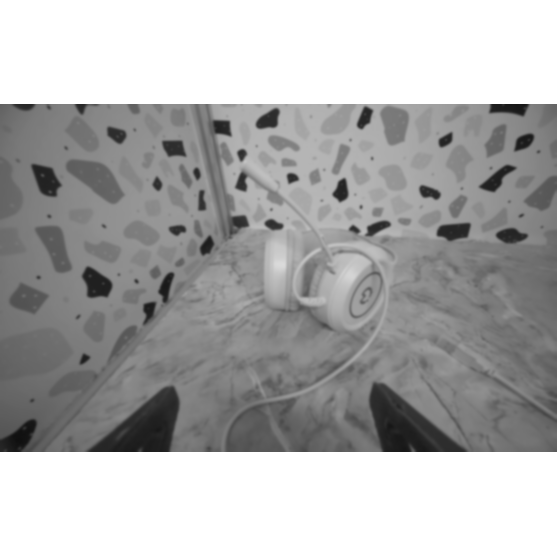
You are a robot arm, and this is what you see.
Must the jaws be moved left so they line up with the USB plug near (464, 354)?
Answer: no
